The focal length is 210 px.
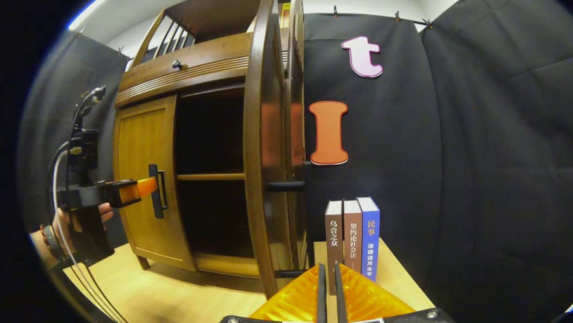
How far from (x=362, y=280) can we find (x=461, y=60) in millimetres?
1089

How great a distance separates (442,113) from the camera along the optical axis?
0.77 metres

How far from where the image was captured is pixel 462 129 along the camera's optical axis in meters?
0.66

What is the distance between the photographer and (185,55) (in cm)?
46.8

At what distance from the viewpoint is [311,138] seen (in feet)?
3.15

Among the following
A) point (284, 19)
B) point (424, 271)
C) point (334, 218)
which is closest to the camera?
point (334, 218)

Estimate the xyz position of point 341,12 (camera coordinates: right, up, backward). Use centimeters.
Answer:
(28.4, 105.2, -94.3)

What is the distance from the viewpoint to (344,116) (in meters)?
0.93

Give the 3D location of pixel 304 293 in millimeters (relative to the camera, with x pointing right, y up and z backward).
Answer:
(7, -81, -92)

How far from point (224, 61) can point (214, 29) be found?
689 millimetres

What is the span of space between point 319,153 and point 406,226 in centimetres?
58.3

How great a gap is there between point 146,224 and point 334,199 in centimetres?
79.2

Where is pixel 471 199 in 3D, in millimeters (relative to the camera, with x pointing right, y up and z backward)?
(755, -177, -600)

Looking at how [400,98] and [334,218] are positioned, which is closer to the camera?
[334,218]

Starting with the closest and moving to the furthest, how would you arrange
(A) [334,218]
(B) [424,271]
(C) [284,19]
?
(A) [334,218] < (C) [284,19] < (B) [424,271]

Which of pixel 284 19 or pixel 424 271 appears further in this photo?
pixel 424 271

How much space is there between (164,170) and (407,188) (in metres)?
0.95

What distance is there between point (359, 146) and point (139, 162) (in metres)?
0.87

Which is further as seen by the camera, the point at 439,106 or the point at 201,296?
the point at 439,106

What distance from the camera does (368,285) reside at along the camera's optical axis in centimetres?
9.3

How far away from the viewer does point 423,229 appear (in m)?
0.80

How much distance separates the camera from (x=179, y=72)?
1.526 ft

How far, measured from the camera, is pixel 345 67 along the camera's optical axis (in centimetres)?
91.7
